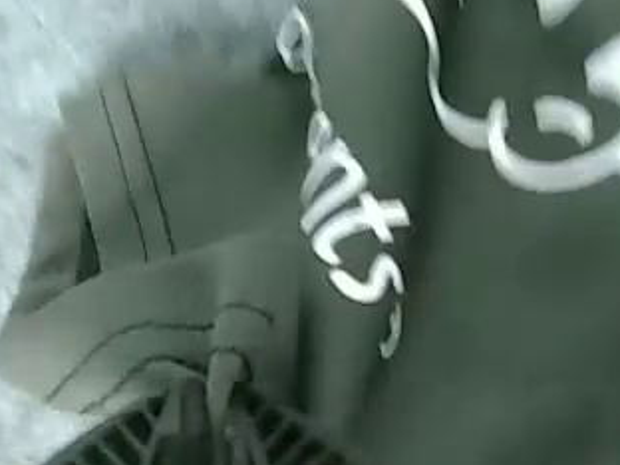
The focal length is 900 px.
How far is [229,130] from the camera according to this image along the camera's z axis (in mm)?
215

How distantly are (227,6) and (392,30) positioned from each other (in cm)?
7.0

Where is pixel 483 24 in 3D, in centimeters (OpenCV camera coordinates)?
(3.8, -4.6, 20.3)

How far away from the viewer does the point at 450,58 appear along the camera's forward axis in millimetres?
202

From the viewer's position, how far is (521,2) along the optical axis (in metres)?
0.20

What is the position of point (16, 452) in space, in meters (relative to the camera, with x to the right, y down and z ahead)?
(-0.085, 0.064, 0.256)

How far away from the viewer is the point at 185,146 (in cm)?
21.4

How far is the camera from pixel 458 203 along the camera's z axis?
0.675ft

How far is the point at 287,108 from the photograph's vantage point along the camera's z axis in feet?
0.71

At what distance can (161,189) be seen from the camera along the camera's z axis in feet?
0.70

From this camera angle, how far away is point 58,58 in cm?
24.6

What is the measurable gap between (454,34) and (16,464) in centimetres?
17.0

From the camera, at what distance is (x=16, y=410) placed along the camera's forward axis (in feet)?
0.84

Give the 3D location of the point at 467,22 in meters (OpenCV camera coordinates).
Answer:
(0.035, -0.046, 0.203)

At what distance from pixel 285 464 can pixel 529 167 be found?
0.374ft

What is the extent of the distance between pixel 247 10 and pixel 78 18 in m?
0.05
